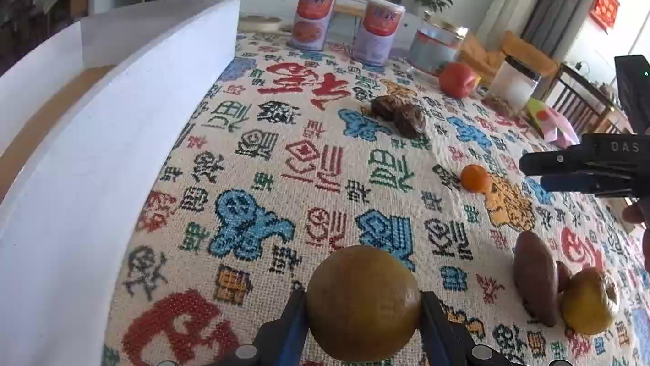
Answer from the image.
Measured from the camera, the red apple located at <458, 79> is 41 cm away.
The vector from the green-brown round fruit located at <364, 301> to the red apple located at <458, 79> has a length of 44 cm.
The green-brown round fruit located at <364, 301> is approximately 4 cm in width.
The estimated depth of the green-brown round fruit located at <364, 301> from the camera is 10 cm.
